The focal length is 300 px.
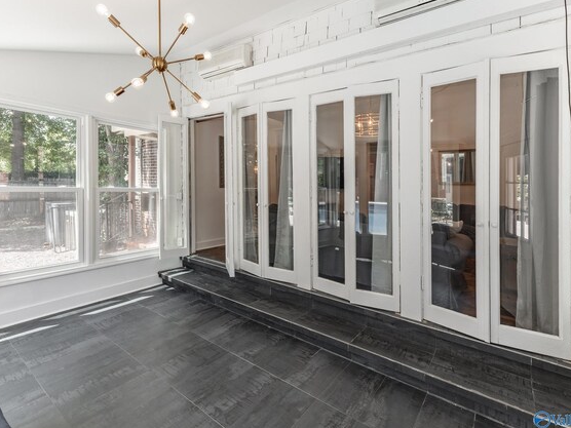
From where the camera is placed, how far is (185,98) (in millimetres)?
4557

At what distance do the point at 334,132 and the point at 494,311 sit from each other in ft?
6.92

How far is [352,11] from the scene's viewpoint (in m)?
2.95

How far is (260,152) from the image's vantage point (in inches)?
148

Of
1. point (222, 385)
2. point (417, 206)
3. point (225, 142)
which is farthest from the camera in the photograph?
point (225, 142)

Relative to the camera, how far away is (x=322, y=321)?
299cm

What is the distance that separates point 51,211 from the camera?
3.41 metres

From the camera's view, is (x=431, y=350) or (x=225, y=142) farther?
(x=225, y=142)

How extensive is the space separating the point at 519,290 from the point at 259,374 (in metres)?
2.10

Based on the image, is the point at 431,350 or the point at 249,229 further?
the point at 249,229

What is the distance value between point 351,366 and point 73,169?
12.4 feet

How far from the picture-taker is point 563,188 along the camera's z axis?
2.18m

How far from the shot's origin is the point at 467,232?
8.58 feet

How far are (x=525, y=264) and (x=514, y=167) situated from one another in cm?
74

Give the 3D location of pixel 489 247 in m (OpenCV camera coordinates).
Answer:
(1.57, 0.26, 2.42)

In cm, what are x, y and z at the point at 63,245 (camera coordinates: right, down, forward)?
(-272, 39, 353)

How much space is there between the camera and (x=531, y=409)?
73.2 inches

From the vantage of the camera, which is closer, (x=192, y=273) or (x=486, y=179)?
(x=486, y=179)

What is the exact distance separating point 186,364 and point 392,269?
6.60 feet

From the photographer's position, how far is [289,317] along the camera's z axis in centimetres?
306

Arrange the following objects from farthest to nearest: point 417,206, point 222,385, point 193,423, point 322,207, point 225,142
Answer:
1. point 225,142
2. point 322,207
3. point 417,206
4. point 222,385
5. point 193,423

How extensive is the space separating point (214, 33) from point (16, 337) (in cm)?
392

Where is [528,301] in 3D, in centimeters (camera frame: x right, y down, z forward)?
(182, 66, 238)
